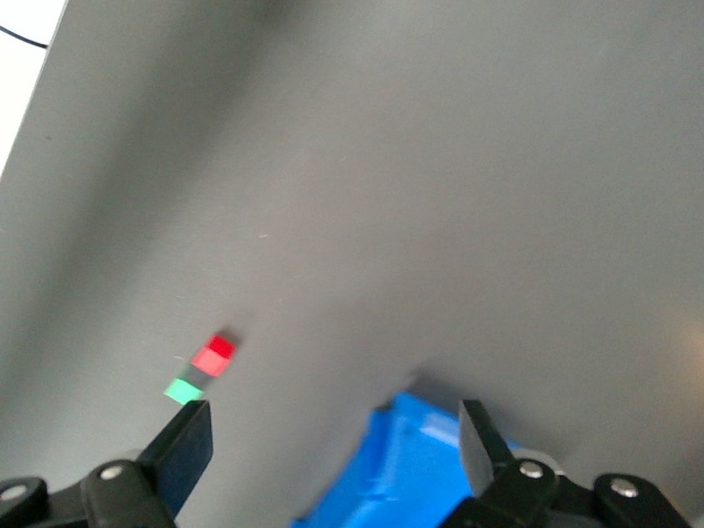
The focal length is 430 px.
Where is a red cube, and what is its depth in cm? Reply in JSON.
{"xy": [213, 358], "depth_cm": 60.2}
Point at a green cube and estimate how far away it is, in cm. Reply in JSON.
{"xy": [179, 391], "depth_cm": 62.0}
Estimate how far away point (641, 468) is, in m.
0.689
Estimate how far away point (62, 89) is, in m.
0.476
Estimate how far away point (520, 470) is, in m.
0.103
